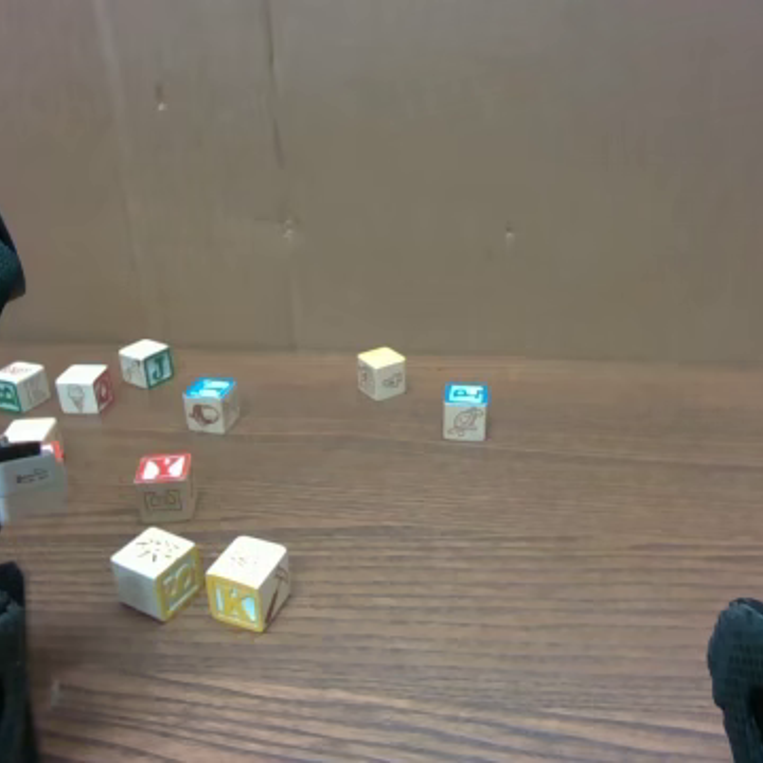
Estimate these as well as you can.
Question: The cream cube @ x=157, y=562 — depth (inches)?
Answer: Approx. 13 in.

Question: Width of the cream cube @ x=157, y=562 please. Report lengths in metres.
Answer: Approx. 0.04 m.

